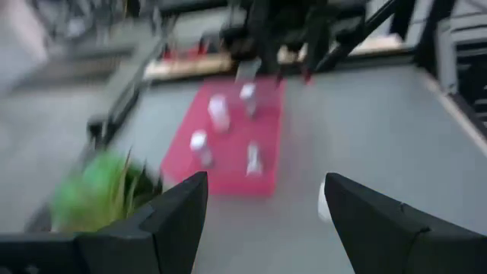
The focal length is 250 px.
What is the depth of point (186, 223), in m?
0.079
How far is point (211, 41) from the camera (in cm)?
189.5
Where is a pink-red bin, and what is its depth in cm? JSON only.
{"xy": [227, 152], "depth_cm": 46.9}
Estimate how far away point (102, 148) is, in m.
0.534
